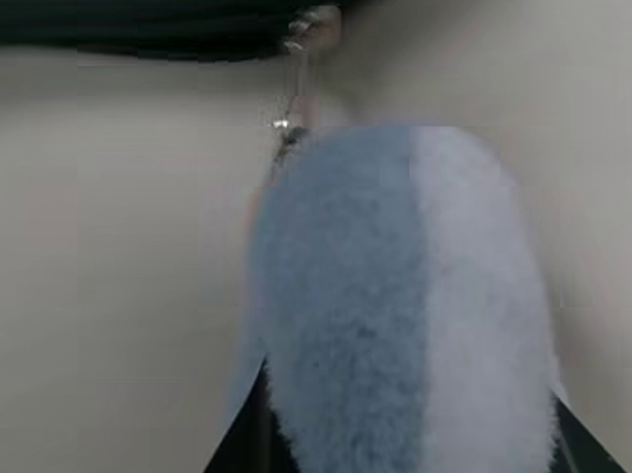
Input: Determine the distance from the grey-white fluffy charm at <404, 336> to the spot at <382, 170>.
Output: 0.019 m
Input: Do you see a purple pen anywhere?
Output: no
